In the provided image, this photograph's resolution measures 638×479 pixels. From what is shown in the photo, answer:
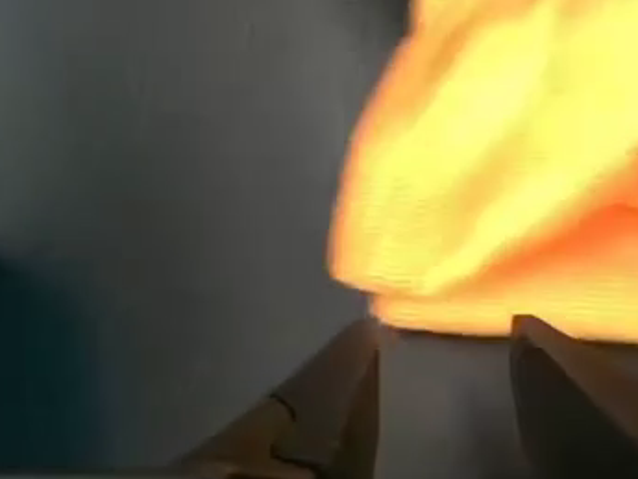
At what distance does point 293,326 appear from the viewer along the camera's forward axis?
203mm

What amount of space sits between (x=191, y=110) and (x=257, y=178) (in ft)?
0.15

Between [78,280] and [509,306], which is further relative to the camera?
[78,280]

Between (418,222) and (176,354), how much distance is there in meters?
0.10

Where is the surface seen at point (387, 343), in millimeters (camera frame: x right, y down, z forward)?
(22, 33, 190)

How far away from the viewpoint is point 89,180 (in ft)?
0.84

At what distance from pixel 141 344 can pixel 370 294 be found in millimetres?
86

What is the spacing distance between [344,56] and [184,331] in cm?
11.8

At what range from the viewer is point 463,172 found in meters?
0.17

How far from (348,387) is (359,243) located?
0.356 ft

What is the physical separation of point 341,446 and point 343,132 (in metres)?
0.17

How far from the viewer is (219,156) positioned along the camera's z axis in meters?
0.24

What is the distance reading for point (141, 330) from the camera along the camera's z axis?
0.733 ft

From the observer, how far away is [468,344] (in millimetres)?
180

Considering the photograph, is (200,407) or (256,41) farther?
(256,41)

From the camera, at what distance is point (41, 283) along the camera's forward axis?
0.807 feet

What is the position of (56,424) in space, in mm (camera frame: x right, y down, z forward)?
(-92, 66, 223)

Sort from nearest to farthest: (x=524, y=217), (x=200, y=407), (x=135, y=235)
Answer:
(x=524, y=217)
(x=200, y=407)
(x=135, y=235)

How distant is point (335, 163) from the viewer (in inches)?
8.54

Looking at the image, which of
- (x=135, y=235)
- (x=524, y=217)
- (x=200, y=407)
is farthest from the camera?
(x=135, y=235)

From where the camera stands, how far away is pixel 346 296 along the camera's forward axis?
0.20 meters

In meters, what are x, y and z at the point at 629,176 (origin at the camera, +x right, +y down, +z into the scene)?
(0.085, -0.017, 0.154)
